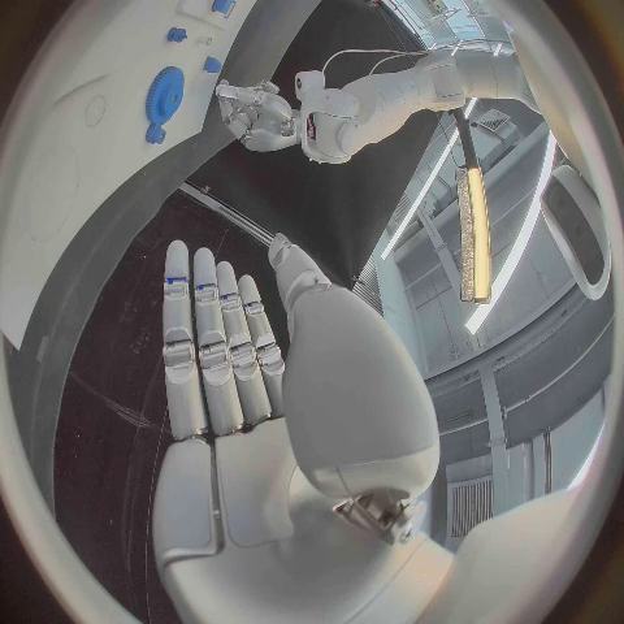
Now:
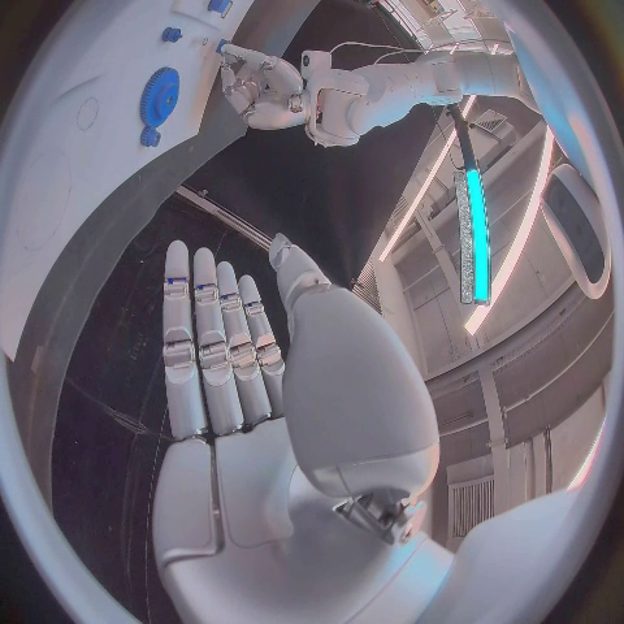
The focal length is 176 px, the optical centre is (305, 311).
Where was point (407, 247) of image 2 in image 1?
[409, 245]
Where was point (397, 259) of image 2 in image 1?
[398, 257]
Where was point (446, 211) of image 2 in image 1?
[448, 210]
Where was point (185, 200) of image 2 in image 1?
[187, 197]
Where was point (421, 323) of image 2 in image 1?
[423, 321]
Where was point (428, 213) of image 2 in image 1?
[430, 212]
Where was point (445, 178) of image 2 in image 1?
[447, 177]
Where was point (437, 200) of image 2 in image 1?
[440, 199]
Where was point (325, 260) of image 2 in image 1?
[327, 257]
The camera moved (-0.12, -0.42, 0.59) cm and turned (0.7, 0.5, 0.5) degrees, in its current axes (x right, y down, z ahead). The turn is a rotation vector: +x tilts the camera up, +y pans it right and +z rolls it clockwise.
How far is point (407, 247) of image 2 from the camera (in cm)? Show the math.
In image 1: (409, 245)
Lens distortion: too large to triangulate
Estimated depth ≈ 269.6 cm
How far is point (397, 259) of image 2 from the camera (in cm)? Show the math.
In image 1: (398, 257)
Lens distortion: too large to triangulate
Estimated depth ≈ 283.6 cm
